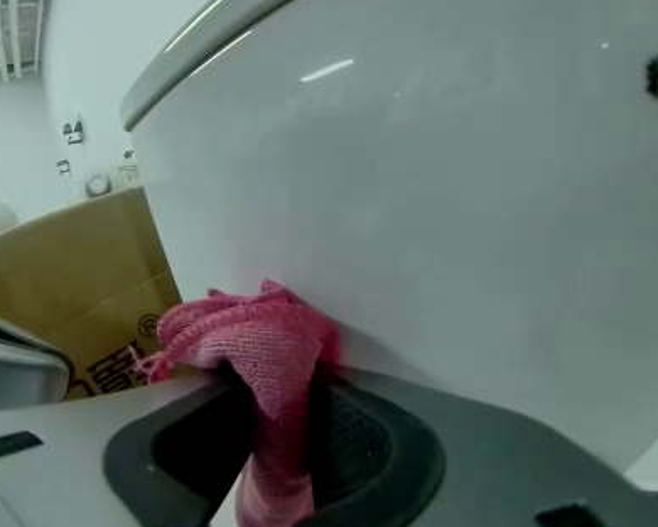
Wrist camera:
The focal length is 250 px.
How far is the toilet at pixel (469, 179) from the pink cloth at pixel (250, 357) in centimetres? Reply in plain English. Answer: The actual distance between the toilet at pixel (469, 179) and the pink cloth at pixel (250, 357) is close to 8.4 centimetres.
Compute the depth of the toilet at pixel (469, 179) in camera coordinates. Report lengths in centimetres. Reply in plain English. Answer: Along the camera's viewing axis, the toilet at pixel (469, 179) is 6.2 centimetres out.
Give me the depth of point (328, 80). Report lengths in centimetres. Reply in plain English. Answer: The estimated depth of point (328, 80) from the camera is 6.6 centimetres.
